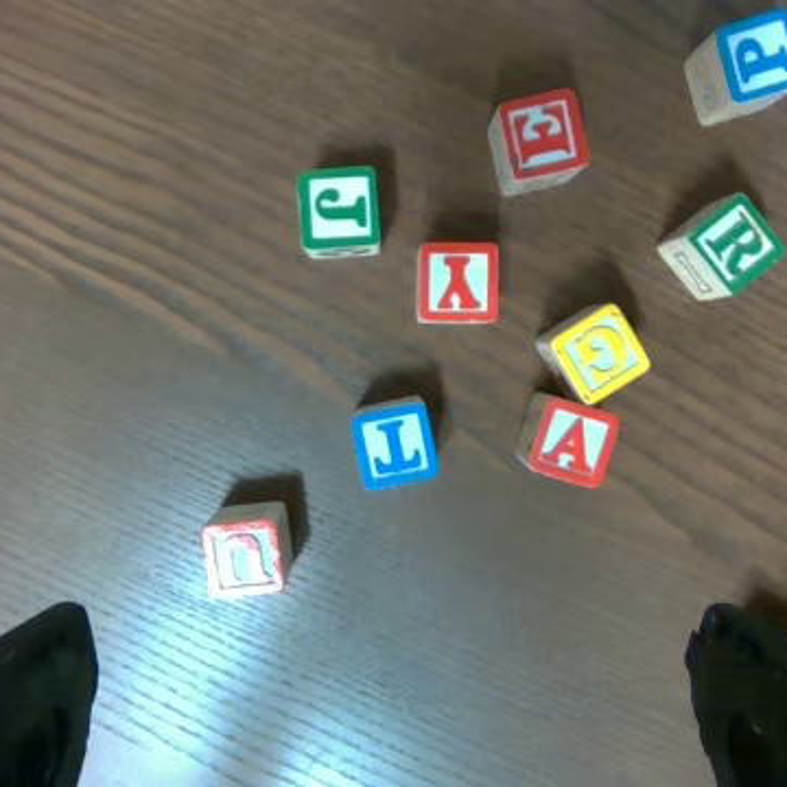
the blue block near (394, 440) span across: 3 centimeters
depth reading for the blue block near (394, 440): 28 centimeters
